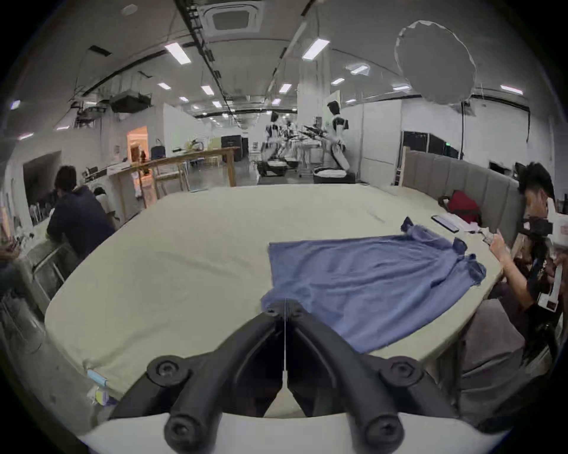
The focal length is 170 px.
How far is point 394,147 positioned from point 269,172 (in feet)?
8.91

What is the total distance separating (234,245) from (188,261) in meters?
0.14

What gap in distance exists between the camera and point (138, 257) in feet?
1.28

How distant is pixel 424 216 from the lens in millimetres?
658

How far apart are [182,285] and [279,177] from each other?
12.393ft

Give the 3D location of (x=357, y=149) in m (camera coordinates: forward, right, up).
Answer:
(3.249, 1.627, 1.744)

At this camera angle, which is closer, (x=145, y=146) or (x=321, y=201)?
(x=321, y=201)

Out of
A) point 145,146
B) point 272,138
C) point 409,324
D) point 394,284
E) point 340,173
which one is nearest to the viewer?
point 409,324

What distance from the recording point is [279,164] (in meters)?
3.72

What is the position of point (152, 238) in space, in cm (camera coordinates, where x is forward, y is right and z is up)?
(49.4, -48.4, -4.2)

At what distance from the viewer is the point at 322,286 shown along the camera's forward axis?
31.5 centimetres

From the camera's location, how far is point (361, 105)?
2.73 meters

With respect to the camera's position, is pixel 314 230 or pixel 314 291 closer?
pixel 314 291

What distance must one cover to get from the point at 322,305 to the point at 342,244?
0.22 m

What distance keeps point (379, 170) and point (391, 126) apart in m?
0.91

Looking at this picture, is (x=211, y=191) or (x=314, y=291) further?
(x=211, y=191)

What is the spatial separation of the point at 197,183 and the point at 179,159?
8.115 ft

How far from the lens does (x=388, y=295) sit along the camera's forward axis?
0.28 metres

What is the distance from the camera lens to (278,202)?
0.79 metres

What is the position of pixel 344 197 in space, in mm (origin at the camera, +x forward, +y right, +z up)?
(878, 331, 163)

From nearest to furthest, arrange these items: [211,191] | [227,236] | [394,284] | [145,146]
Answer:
[394,284] < [227,236] < [211,191] < [145,146]

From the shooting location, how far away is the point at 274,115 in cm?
334.7

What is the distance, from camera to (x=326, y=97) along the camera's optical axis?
4.73 m
